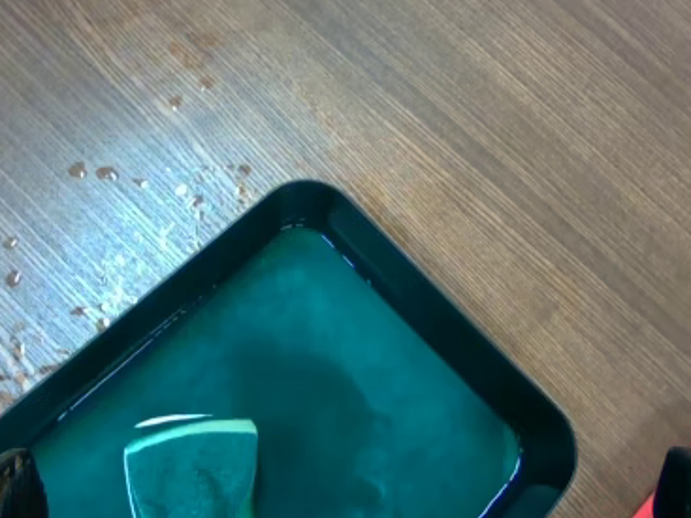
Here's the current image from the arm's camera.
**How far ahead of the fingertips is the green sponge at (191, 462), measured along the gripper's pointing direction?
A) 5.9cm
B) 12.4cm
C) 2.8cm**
B

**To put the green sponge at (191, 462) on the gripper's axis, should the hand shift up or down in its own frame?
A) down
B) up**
A

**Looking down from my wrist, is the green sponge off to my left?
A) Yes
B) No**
A

